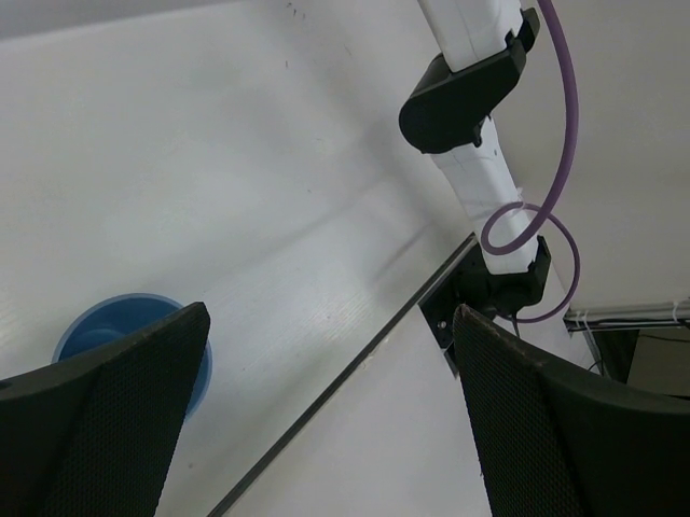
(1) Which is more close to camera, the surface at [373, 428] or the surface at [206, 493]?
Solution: surface at [206, 493]
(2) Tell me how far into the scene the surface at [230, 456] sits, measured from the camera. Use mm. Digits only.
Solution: 385
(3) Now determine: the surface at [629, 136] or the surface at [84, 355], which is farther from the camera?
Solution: surface at [629, 136]
